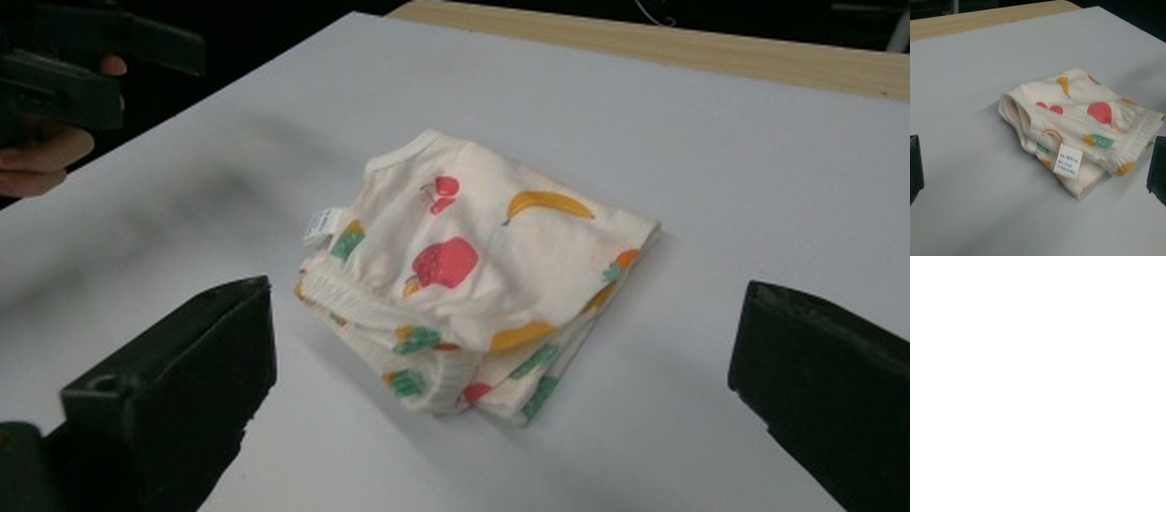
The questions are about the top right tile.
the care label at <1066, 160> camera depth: 199 mm.
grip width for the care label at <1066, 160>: 20 mm.
